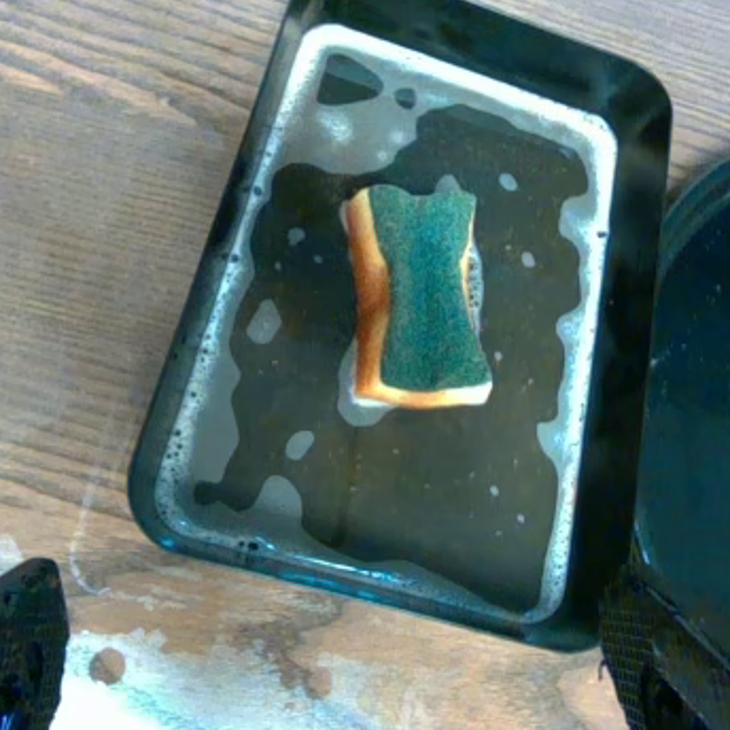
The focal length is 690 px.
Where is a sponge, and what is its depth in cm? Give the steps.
Pixel: (423, 370)
Endpoints: (413, 196), (424, 408)
Span in pixels = √((424 - 413)² + (408 - 196)²) = 212 px
Physical span ≈ 9.1 cm
Depth = focal length × physical span / span in pixels = 690 × 9.1 / 212 = 29.6 cm
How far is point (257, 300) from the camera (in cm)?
29.5
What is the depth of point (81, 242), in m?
0.292
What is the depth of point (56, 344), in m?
0.278
